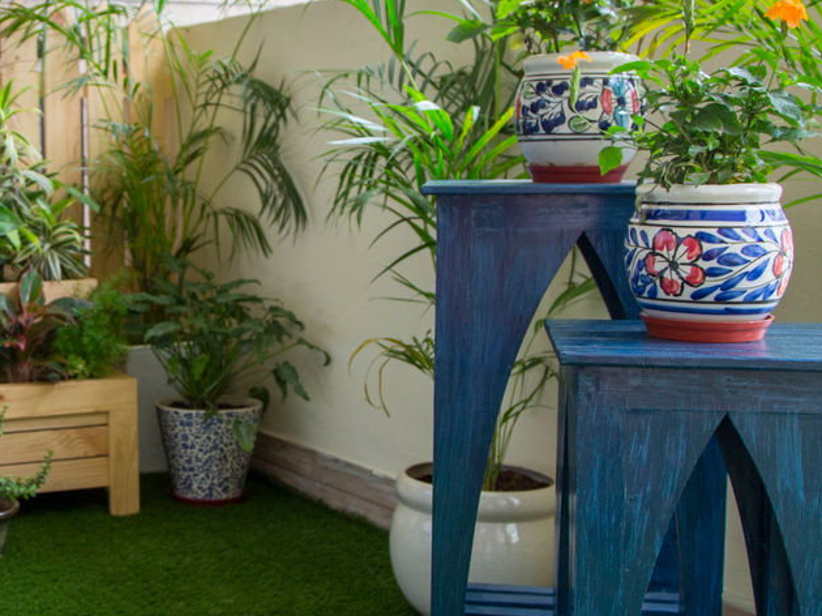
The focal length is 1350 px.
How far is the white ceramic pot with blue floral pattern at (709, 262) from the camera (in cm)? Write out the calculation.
Endpoints: (624, 259), (793, 259)
Physical span: about 22.1 cm
Span in the image = 793 - 624 = 169 px
Distance = focal length * physical span / span in the image = 1350 * 22.1 / 169 = 176.5 cm
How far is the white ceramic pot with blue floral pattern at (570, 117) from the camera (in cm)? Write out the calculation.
Endpoints: (578, 50), (578, 183)
Physical span: about 21.0 cm
Span in the image = 183 - 50 = 133 px
Distance = focal length * physical span / span in the image = 1350 * 21.0 / 133 = 213.2 cm
